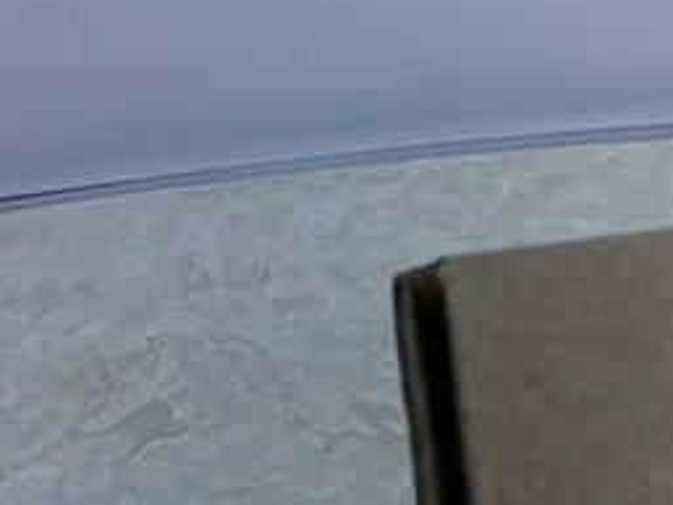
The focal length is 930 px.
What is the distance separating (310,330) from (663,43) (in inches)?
11.83

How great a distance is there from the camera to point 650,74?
58.2 cm

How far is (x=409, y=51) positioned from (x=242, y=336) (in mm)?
218

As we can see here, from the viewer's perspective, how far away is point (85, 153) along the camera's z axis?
0.62 meters

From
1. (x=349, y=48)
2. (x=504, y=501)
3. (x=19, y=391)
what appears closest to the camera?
(x=504, y=501)

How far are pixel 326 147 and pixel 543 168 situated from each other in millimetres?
152

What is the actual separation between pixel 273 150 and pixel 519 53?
0.17 meters

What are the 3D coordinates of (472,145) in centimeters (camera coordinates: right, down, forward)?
(8.8, -7.1, 60.1)

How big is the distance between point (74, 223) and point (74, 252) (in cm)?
2.9

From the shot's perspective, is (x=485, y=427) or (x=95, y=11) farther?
(x=95, y=11)

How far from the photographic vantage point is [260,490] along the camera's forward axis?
0.40m

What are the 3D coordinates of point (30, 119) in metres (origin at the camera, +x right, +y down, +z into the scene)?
(-0.209, -0.091, 0.603)

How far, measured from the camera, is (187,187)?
586mm

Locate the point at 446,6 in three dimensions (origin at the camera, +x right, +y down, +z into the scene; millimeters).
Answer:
(64, -151, 553)

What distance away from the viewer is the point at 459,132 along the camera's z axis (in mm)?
614

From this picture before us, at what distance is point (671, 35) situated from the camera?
22.16 inches

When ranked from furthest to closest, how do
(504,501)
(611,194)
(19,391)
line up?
1. (611,194)
2. (19,391)
3. (504,501)

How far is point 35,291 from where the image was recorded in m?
0.53

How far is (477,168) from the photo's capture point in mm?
559

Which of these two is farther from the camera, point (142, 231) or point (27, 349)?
point (142, 231)

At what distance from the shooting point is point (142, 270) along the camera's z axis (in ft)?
1.73

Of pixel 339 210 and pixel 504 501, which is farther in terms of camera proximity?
pixel 339 210

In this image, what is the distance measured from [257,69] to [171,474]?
0.28 metres
